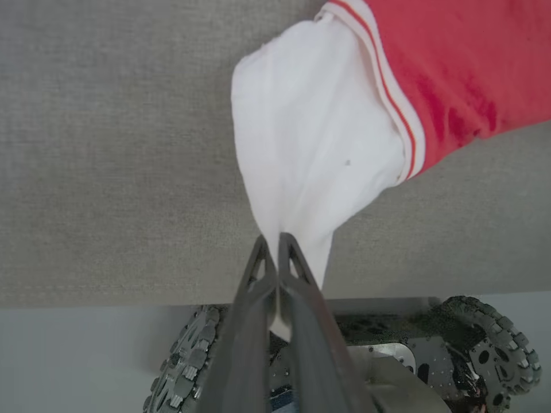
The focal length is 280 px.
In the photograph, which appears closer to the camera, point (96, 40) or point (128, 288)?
point (96, 40)

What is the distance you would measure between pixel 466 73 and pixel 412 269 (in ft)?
0.477

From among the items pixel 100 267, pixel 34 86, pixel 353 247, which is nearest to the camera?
pixel 34 86

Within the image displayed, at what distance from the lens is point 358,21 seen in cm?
14.9

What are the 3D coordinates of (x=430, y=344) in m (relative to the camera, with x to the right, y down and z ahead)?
(0.277, 0.247, 0.479)

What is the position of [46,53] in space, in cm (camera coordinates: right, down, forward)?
(-12.2, -8.2, 14.8)

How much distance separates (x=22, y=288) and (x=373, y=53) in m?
0.252

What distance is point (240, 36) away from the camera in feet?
0.539

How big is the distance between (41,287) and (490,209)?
328 millimetres

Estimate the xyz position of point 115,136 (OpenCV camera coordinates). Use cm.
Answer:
(-9.0, -3.9, 16.1)

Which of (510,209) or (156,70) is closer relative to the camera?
(156,70)

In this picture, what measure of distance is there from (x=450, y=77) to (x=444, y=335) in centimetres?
49.0

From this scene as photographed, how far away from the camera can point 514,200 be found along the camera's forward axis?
221 mm

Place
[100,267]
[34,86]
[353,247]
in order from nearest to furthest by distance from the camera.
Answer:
1. [34,86]
2. [100,267]
3. [353,247]

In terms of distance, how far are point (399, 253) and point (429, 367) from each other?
1.335ft

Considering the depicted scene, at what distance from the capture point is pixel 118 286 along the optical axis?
183 millimetres

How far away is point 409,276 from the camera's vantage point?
0.748 feet

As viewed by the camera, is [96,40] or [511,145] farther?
[511,145]

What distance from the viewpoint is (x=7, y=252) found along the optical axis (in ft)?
0.538

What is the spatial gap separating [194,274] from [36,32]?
0.162 m

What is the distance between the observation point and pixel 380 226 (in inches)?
8.07

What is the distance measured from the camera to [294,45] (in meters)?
0.146

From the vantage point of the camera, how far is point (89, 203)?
16.6cm
